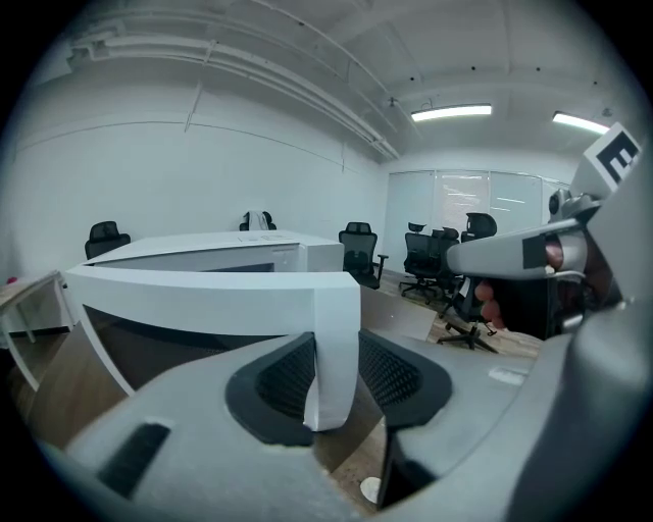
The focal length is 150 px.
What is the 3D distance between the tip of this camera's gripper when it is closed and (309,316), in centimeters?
3.7

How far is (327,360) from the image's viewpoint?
86mm

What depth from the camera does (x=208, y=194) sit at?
132.8cm

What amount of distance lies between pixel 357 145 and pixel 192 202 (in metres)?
3.059

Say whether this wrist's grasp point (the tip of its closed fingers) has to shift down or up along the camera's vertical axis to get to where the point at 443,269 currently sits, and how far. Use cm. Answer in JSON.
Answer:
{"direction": "down", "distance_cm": 9.1}

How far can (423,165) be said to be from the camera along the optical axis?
105.26 inches

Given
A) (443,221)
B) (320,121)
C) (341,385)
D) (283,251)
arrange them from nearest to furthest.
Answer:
(341,385) < (283,251) < (320,121) < (443,221)

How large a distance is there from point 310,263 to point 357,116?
2.645 m

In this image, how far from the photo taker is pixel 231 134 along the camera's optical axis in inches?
50.82

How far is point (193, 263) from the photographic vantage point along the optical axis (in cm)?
16.0

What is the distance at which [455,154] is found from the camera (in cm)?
216.7

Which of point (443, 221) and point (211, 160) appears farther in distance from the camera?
point (443, 221)

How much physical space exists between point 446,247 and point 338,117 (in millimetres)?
2455

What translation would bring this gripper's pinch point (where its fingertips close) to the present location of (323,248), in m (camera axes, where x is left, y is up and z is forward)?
(0.019, 0.072, 0.149)

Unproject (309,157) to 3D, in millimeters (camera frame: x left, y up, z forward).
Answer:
(316, 1545, 2080)

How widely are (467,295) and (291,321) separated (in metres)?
1.420

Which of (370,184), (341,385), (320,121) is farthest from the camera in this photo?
(370,184)

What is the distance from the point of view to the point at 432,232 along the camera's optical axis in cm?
260.8

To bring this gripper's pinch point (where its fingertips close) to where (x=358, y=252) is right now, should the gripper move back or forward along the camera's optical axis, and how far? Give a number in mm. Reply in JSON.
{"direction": "forward", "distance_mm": 1834}

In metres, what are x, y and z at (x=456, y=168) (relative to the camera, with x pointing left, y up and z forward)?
(-2.430, 1.747, 2.220)

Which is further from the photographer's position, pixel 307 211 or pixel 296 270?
pixel 307 211

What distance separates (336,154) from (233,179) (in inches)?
70.68

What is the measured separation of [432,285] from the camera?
2470 mm

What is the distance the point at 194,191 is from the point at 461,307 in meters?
2.714

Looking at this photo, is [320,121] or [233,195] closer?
[233,195]

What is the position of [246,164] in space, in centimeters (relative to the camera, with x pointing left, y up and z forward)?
(99.3, 111.9, 152.2)

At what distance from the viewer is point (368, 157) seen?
304.0 cm
